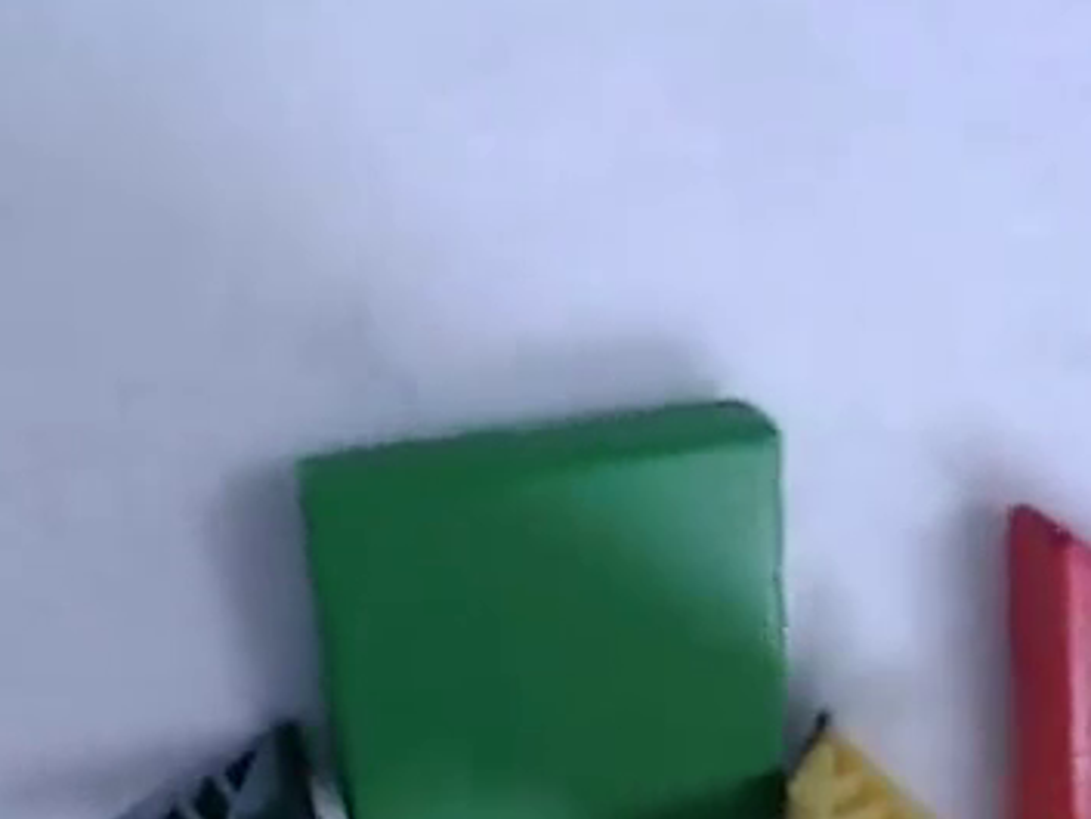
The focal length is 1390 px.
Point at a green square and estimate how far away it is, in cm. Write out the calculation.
Position in the image: (548, 598)
Opposite edges: (326, 672), (779, 612)
Apparent size = sqrt((779 - 326)^2 + (672 - 612)^2) = 457 px
Actual size ≈ 3.5 cm
Depth = focal length * actual size / apparent size = 1390 * 3.5 / 457 = 10.6 cm
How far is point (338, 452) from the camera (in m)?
0.107
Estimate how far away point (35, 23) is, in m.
0.098
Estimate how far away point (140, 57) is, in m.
0.099
